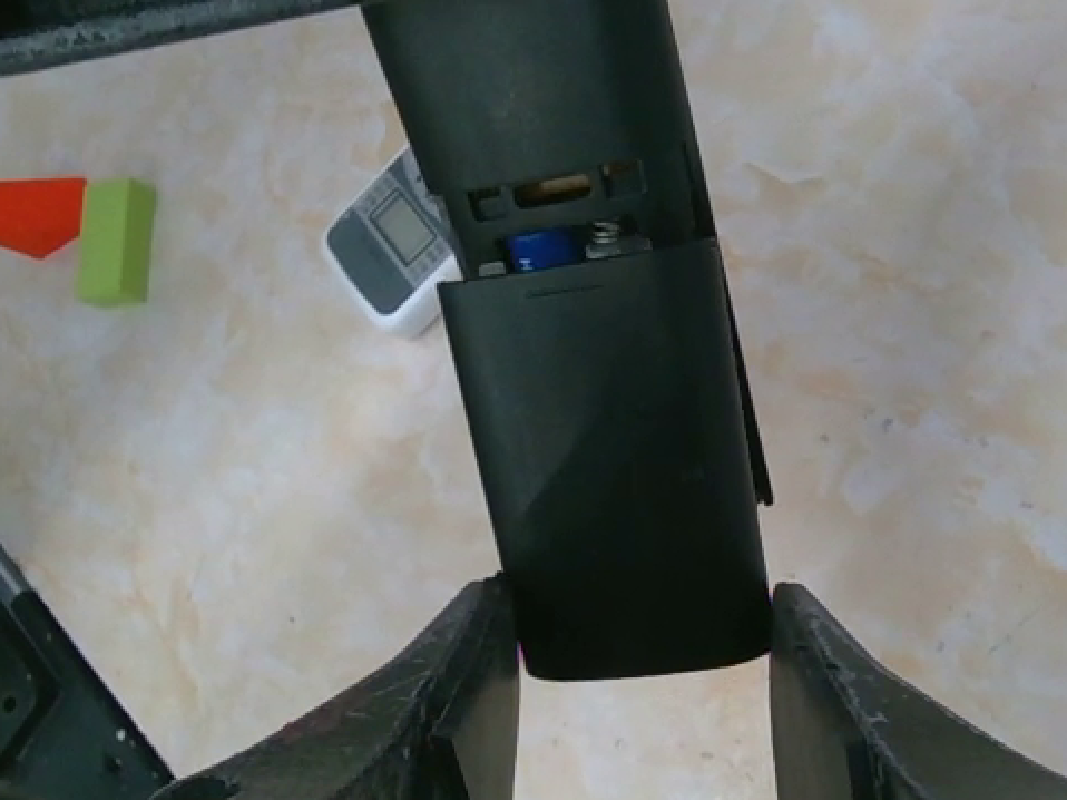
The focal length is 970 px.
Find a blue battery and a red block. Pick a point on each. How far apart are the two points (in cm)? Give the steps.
Blue battery: pixel (542, 250), depth ≈ 12.6 cm
Red block: pixel (18, 217), depth ≈ 40.0 cm
Difference in the image plane ≈ 26.8 cm
Depth difference = 40.0 - 12.6 = 27.4 cm
Straight-line distance = sqrt(difference in the image plane^2 + depth difference^2) = sqrt(26.8^2 + 27.4^2) = 38.3 cm
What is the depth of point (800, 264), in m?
0.308
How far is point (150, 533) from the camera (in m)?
0.380
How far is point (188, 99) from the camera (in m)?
0.405
